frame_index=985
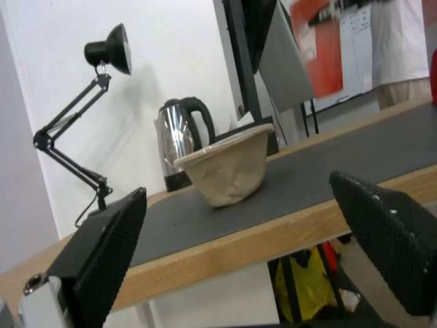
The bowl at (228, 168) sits 30.7 cm from the camera.
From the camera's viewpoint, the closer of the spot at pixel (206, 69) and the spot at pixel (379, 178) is the spot at pixel (379, 178).
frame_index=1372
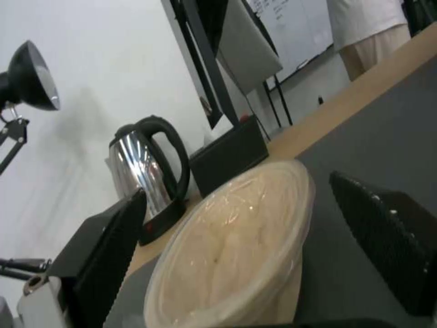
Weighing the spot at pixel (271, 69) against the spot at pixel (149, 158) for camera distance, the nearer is the spot at pixel (149, 158).
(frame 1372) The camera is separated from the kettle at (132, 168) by 58.4 cm.
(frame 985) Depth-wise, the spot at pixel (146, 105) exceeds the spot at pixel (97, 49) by 22.1 cm.
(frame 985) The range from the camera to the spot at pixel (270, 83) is 204.4 cm.
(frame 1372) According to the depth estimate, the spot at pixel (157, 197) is 60.5 cm from the camera.
